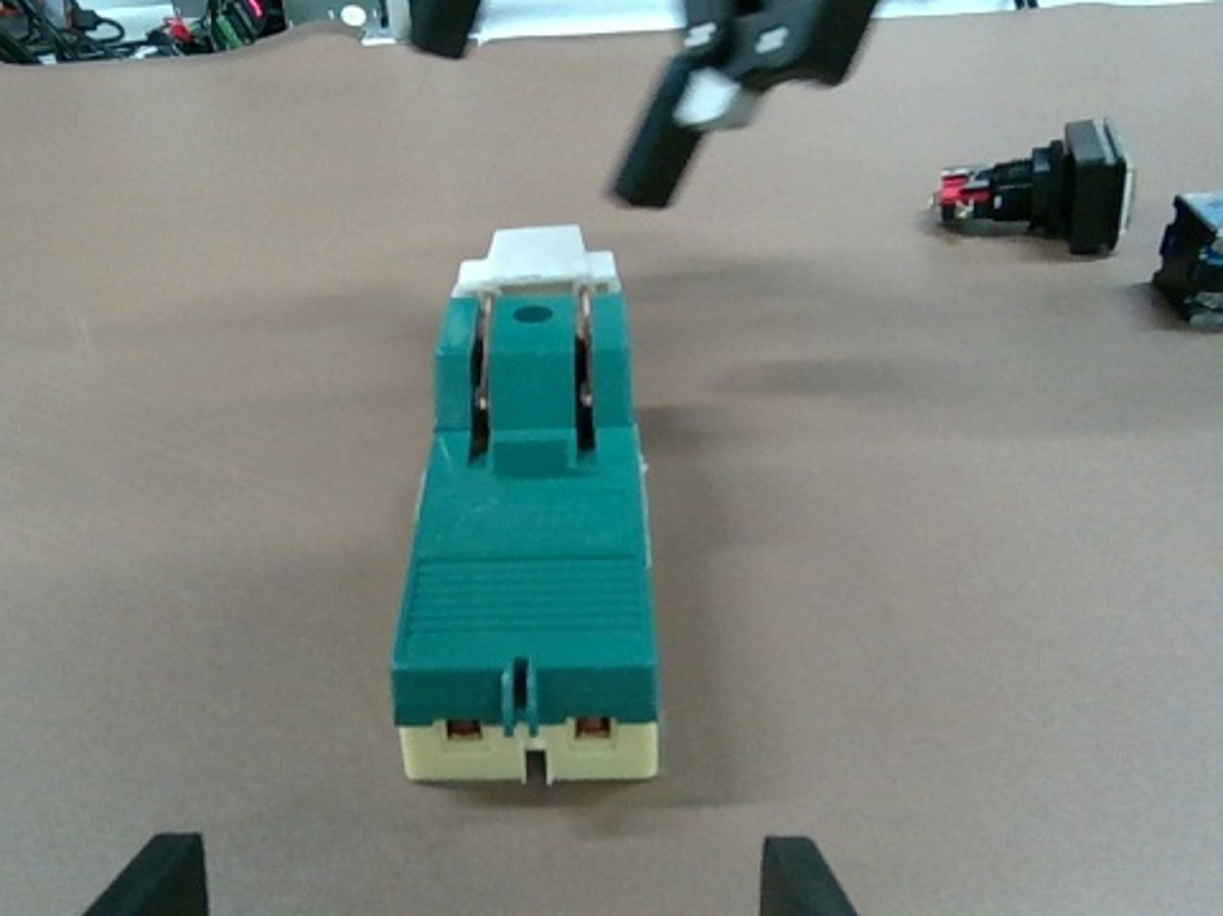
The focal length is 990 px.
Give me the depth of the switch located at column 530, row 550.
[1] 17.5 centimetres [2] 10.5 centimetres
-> [1] 17.5 centimetres
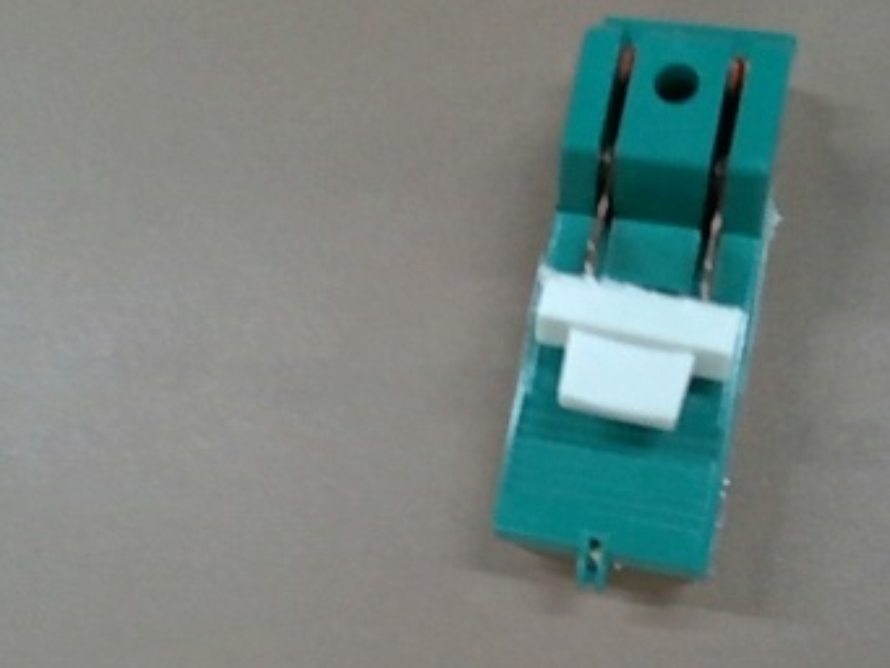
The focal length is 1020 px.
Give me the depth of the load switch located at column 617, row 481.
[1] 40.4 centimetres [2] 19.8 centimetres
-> [2] 19.8 centimetres
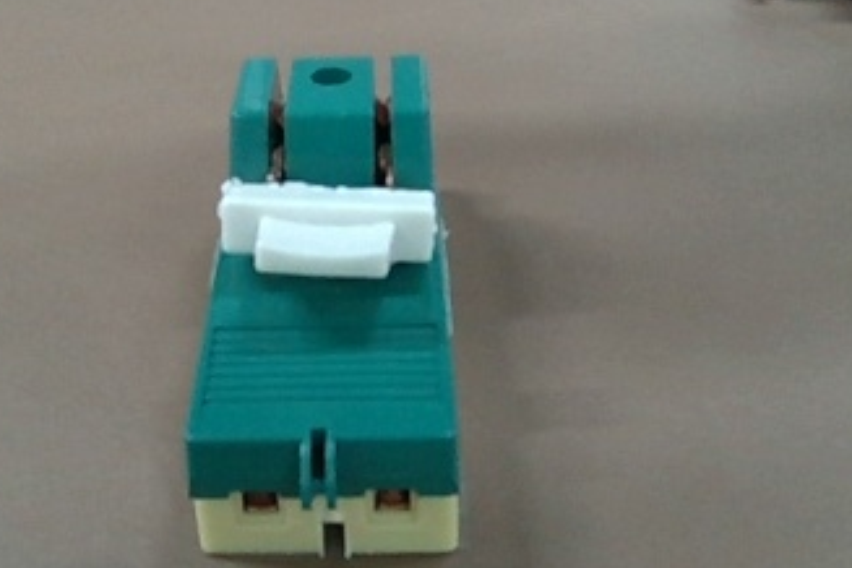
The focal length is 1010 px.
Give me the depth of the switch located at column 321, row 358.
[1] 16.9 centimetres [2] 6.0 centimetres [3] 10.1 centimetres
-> [1] 16.9 centimetres
